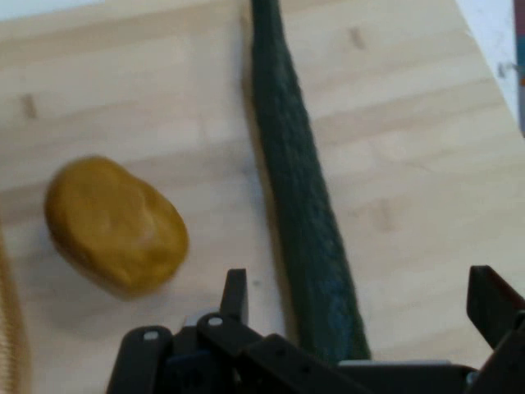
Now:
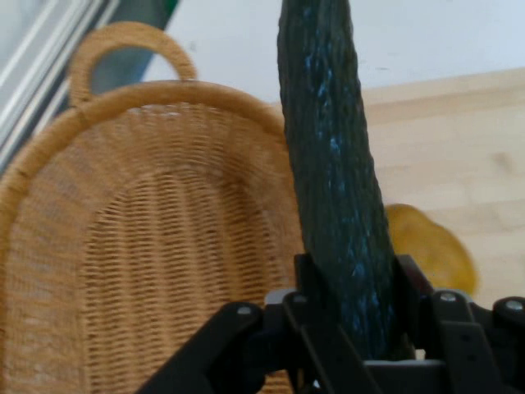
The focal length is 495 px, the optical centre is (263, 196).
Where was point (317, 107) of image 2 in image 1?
moved
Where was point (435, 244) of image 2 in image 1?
[125, 204]
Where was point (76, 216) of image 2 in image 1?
out of view
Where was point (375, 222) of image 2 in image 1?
moved
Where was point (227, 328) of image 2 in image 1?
on the gripper
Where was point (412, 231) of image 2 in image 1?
[94, 191]
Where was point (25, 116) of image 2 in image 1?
out of view
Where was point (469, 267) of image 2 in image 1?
[171, 228]
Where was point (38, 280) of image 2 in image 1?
out of view
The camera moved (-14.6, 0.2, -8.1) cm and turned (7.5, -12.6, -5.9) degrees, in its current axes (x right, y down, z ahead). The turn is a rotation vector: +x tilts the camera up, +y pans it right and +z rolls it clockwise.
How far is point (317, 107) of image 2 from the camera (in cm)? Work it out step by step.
In image 1: it moved, so can't triangulate
Estimated depth ≈ 16.6 cm
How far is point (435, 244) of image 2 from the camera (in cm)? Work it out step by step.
In image 1: (125, 204)
Lens distortion: small
With the camera's turn undone = (125, 204) rotated by (-7.5, 12.6, 5.9) degrees = (233, 260)
Disparity in x = 233 - 435 = -202 px
Pixels from centre = 233 - 263 = -30 px
Depth = (focal length · move right - pixels from centre · move ahead) / disparity = (495 · (-14.6) - (-30) · (-8.1)) / (-202) = (-7227 - 243) / (-202) = -7470 / (-202) = 37.0 cm
